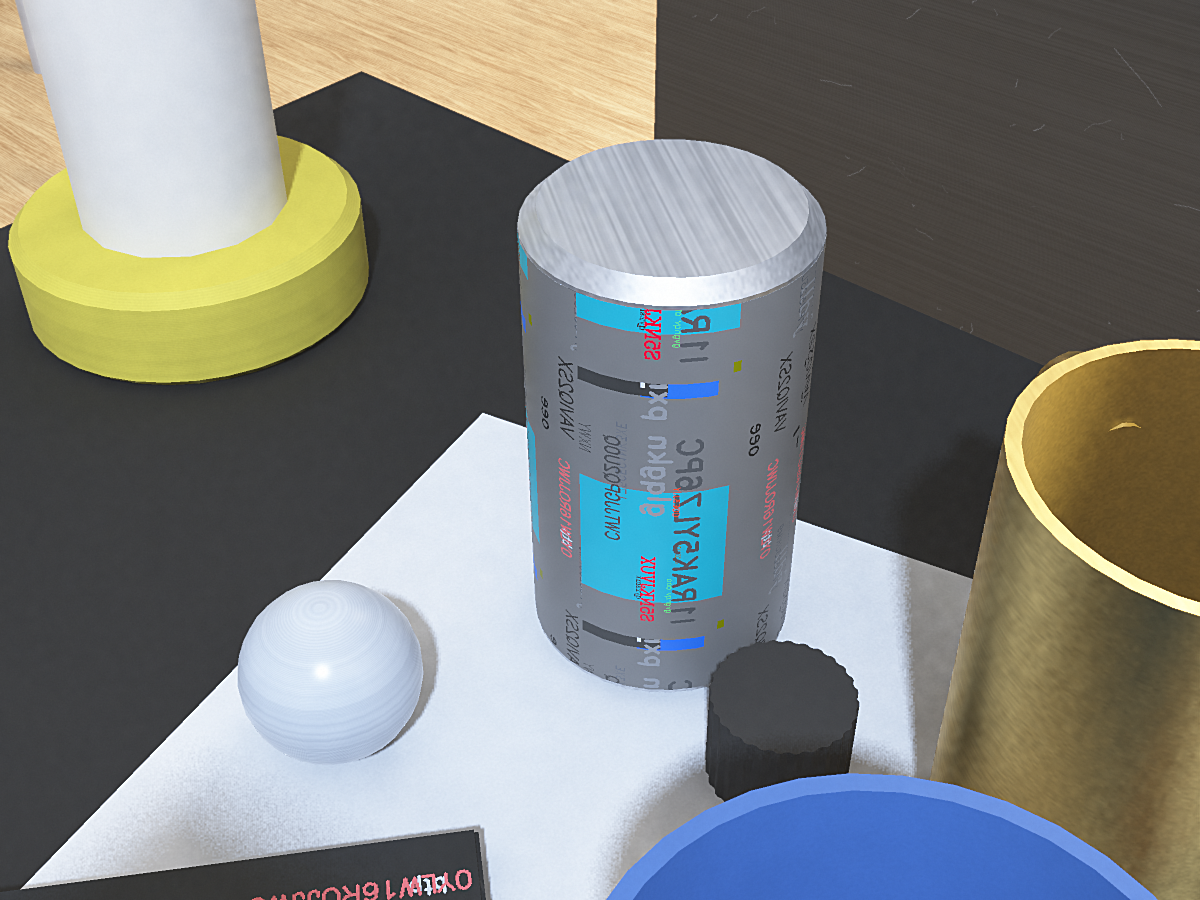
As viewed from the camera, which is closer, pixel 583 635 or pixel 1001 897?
pixel 1001 897

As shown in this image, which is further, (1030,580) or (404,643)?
(404,643)

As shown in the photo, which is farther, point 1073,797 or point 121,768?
point 121,768

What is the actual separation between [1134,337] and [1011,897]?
0.54 meters

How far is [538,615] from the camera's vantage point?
1.245 ft

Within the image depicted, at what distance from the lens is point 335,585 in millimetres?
339

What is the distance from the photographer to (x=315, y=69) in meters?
2.07

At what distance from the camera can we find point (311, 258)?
0.47 meters

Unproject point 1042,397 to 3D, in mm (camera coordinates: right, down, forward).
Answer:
(83, -10, 275)

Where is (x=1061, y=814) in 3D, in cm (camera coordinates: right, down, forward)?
(8.5, 6.7, 27.0)

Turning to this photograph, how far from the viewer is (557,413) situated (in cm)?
32.0

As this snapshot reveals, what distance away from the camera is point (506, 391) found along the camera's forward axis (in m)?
0.47

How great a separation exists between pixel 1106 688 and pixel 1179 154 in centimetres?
46.0

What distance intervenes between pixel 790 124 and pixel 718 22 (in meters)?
0.07

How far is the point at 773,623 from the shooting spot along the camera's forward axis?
36.7cm

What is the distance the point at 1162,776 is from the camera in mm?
252

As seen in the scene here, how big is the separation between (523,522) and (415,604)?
4.2 cm
